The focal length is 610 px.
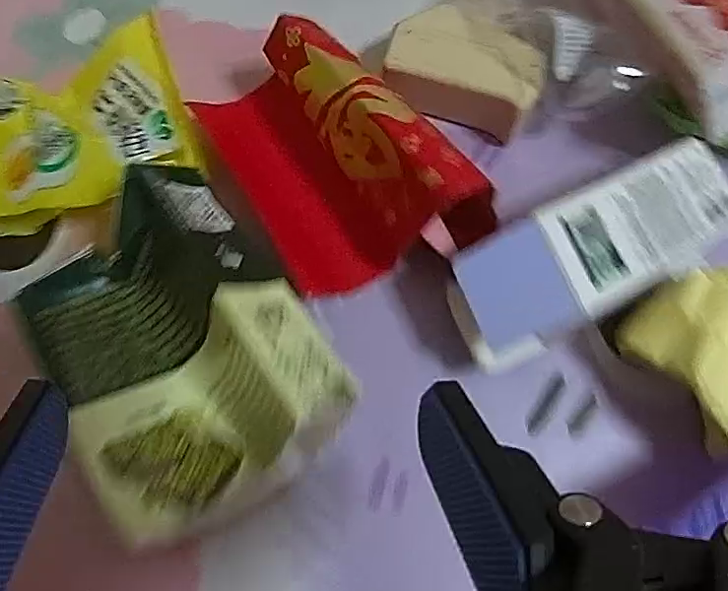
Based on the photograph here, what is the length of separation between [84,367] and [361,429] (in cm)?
8.8

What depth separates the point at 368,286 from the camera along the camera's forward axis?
20.6cm

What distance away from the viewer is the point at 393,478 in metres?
0.189

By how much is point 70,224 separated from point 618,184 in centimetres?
19.6

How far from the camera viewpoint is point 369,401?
0.641ft

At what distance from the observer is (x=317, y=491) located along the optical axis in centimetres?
18.7

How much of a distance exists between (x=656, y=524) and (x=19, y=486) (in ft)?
0.646

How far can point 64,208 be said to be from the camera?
209 mm

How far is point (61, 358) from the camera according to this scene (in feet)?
0.539

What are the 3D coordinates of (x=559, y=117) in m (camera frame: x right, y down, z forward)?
(0.081, -0.068, 0.228)

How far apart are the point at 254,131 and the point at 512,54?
0.102 meters

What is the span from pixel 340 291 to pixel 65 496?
118 mm

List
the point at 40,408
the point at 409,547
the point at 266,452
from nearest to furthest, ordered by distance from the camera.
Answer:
the point at 40,408, the point at 266,452, the point at 409,547

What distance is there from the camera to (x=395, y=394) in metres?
0.196

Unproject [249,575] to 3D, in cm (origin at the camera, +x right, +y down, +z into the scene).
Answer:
(-3.3, 9.1, 17.8)

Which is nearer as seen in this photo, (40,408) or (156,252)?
(40,408)

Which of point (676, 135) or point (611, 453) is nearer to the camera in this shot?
point (611, 453)

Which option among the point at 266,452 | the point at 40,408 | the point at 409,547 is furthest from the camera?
the point at 409,547

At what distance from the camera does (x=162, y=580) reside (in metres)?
0.175

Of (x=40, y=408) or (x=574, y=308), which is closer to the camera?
(x=40, y=408)

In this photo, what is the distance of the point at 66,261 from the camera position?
0.203 meters

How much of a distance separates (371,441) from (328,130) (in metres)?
0.102

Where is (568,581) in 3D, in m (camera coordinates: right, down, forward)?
(0.030, 0.040, 0.075)
